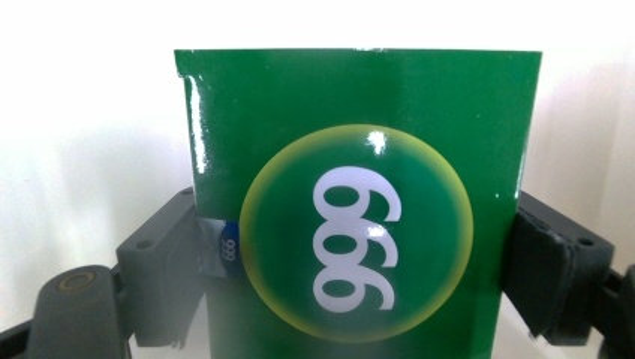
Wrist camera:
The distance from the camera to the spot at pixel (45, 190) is 21.4 cm.
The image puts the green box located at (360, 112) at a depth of 7.0 cm.
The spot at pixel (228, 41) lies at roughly 17.9 cm from the camera.
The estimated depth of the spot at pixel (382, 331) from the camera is 8.1 cm.
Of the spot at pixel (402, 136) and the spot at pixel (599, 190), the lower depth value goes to the spot at pixel (402, 136).
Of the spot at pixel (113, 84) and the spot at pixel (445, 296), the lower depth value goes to the spot at pixel (445, 296).
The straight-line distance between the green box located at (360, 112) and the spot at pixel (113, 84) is 18.3 cm.
